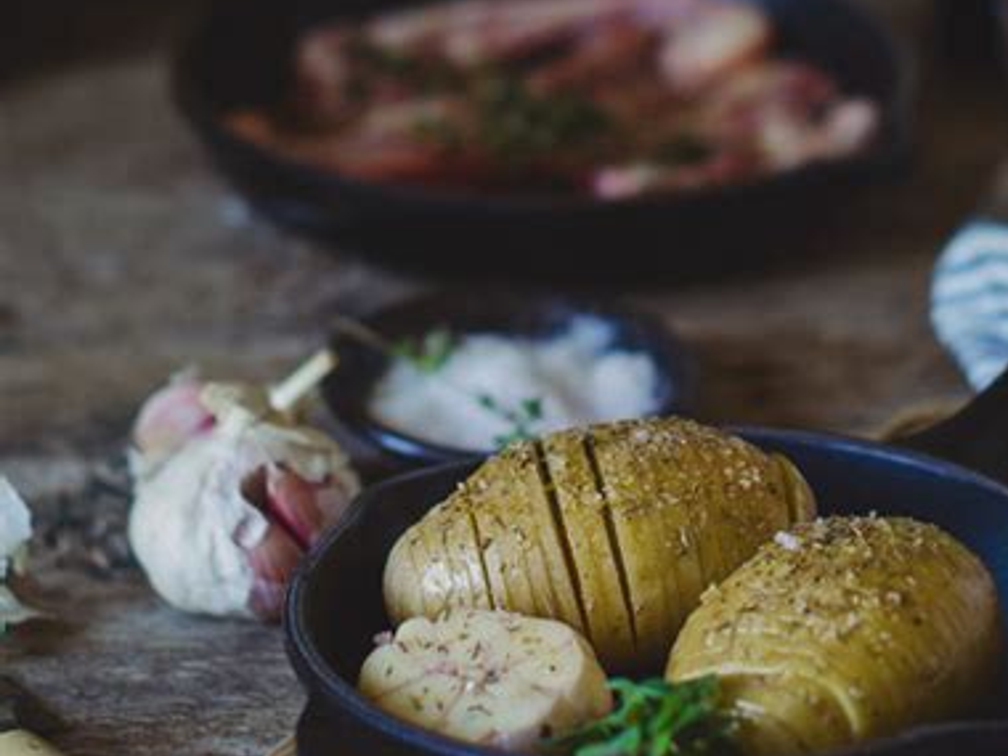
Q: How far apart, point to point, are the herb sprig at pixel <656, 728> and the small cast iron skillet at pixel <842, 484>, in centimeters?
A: Approximately 12.6 cm.
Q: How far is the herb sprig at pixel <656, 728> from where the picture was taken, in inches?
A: Depth: 31.0 in.
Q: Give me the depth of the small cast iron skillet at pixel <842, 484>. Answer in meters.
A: 0.899 m from the camera.
